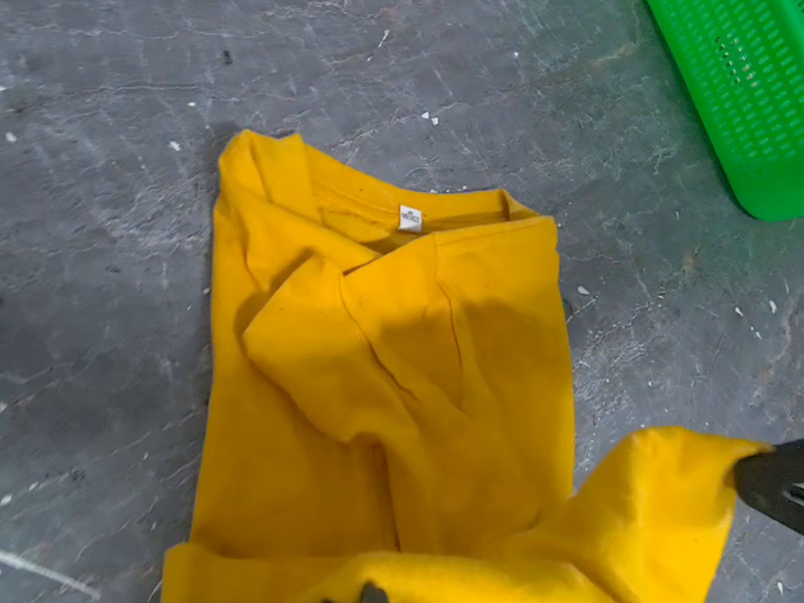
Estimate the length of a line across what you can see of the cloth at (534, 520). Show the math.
True size ≈ 20.4 cm
Opposite edges: (200, 475), (722, 546)
Size in pixels = √((722 - 200)² + (546 - 475)²) = 527 px
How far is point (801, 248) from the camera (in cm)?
47.3
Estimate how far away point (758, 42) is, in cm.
39.5
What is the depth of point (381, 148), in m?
0.323
